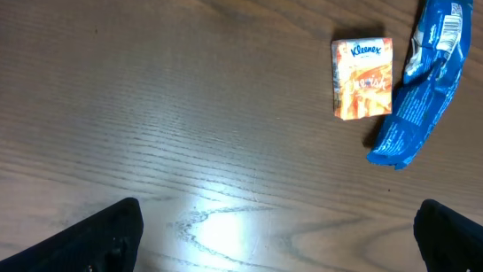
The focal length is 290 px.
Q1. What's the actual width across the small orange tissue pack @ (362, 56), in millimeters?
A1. My estimate is 55mm.

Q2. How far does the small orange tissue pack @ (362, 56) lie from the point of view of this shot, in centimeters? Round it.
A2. I'd say 26cm.

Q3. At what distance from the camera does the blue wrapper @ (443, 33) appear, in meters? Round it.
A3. It's about 0.27m away.

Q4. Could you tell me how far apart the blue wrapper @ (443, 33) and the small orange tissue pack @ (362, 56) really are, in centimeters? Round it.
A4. Roughly 9cm in a straight line.

